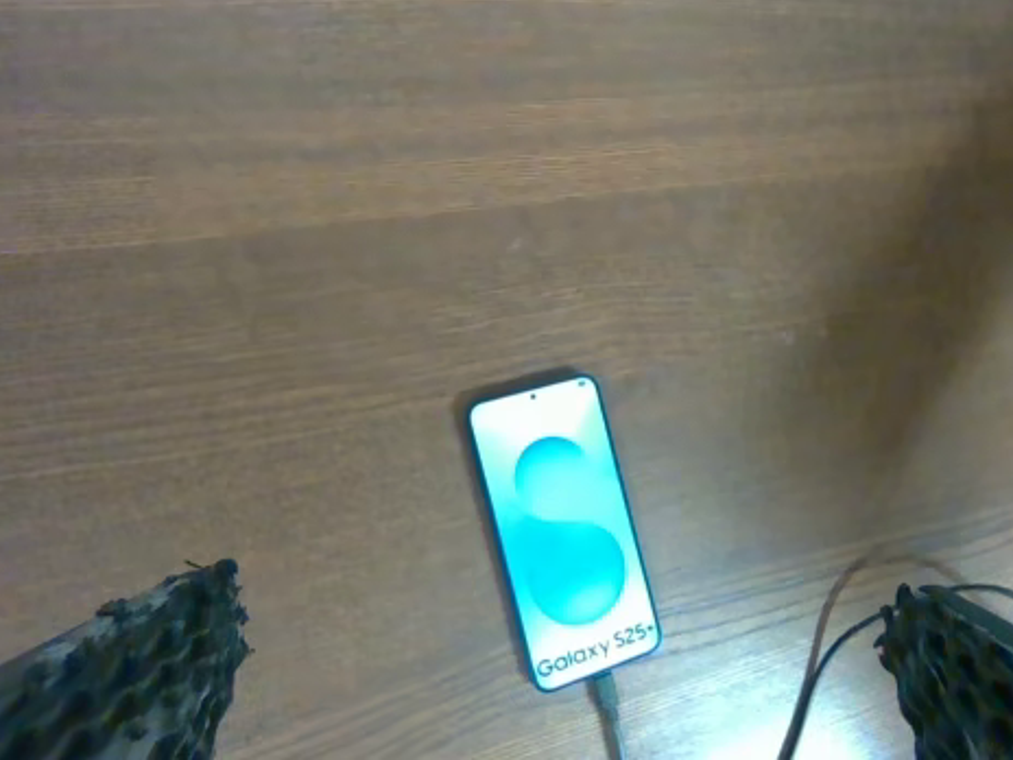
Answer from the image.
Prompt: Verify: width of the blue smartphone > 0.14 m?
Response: No.

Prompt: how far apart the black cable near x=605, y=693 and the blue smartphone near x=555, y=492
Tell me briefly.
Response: roughly 0.116 m

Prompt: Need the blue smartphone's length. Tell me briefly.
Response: About 0.158 m.

